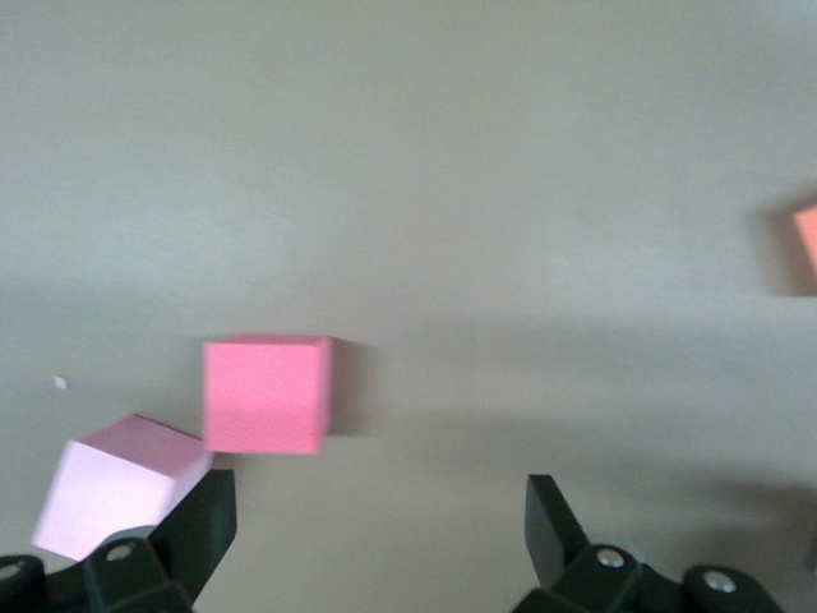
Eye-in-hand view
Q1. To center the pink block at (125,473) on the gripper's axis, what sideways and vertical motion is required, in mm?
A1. left 147 mm, then down 35 mm

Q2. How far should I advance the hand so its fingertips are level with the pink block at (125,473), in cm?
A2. 10.2 cm

